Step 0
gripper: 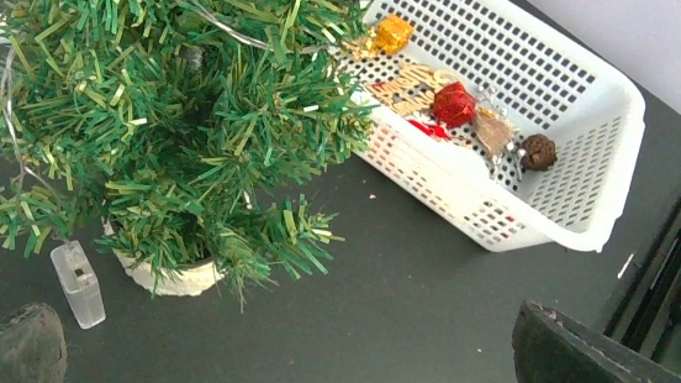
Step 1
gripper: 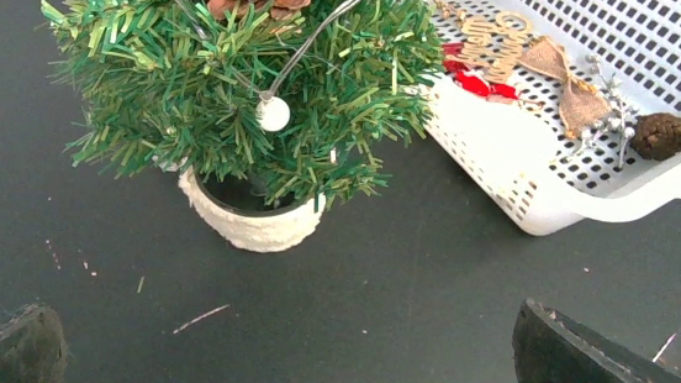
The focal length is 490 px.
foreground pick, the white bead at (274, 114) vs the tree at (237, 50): The tree
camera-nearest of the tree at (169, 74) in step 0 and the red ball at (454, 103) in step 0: The tree
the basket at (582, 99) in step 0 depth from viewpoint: 51.5 centimeters
